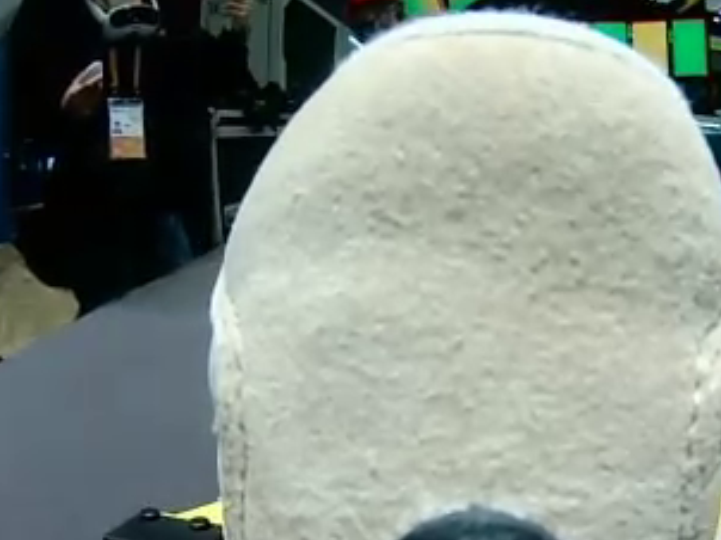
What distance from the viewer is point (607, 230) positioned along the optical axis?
0.184 ft

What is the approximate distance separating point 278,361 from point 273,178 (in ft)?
0.08

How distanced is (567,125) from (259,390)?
52 millimetres

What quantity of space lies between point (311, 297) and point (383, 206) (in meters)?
0.01

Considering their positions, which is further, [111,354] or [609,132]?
[111,354]

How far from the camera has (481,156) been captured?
2.35 inches

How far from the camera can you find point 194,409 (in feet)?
0.74

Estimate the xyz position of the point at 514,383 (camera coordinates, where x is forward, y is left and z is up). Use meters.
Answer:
(0.054, -0.017, -0.013)

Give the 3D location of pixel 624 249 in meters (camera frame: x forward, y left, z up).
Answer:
(0.056, -0.032, 0.003)

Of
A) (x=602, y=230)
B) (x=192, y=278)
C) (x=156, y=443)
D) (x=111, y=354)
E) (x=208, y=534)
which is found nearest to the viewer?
(x=602, y=230)

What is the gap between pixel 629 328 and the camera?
0.05 meters

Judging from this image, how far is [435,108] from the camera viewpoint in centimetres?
6.1

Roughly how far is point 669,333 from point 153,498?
17.4cm

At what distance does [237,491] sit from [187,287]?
0.42 m

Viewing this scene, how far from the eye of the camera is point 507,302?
2.24 inches

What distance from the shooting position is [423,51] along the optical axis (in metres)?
0.06

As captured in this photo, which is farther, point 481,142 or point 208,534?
point 208,534

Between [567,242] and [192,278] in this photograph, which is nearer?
[567,242]

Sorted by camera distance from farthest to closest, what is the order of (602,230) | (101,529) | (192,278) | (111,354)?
(192,278) > (111,354) > (101,529) > (602,230)

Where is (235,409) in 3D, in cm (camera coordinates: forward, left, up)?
(6.6, 1.8, -1.8)

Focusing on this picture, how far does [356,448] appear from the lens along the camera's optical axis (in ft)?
0.19

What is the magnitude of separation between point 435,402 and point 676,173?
4.3cm

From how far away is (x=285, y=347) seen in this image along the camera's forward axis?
0.06 meters
